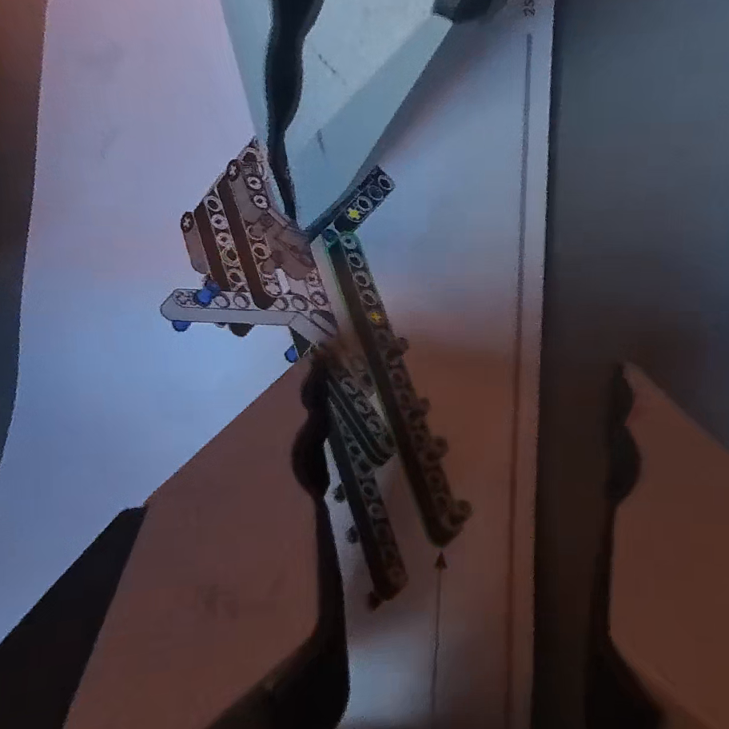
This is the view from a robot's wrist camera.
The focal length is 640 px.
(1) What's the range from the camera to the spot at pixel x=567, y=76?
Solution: The scene depth at the spot at pixel x=567, y=76 is 6.4 inches.
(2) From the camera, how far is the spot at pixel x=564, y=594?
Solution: The camera is separated from the spot at pixel x=564, y=594 by 5.6 inches.
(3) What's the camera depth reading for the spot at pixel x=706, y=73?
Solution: From the lens, the spot at pixel x=706, y=73 is about 6.1 inches away.
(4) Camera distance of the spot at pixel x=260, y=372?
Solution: The estimated depth of the spot at pixel x=260, y=372 from the camera is 6.4 inches.
